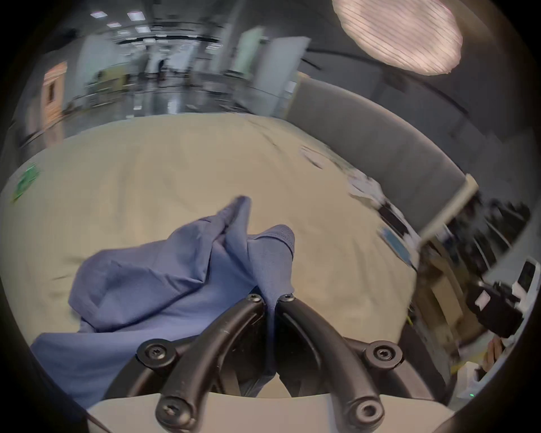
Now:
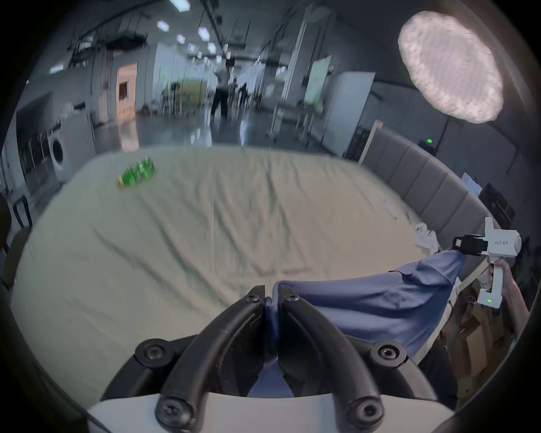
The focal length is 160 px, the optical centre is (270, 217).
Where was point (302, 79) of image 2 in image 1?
[232, 50]
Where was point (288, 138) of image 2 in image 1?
[212, 107]
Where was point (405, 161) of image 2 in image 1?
[330, 106]
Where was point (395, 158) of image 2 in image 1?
[318, 105]
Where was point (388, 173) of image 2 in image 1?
[310, 123]
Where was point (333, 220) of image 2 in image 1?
[201, 175]
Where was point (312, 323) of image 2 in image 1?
on the gripper
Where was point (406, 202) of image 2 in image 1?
[336, 152]
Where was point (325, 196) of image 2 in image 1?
[204, 148]
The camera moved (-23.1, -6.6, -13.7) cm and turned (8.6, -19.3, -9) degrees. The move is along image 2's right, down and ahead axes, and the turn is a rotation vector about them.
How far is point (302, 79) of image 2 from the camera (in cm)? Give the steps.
Same point in image 1: (232, 50)
Lens distortion: too large to triangulate
Depth by eye ≈ 413.5 cm
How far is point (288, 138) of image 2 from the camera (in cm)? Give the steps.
Same point in image 1: (212, 107)
Lens distortion: too large to triangulate
Depth by eye ≈ 317.4 cm
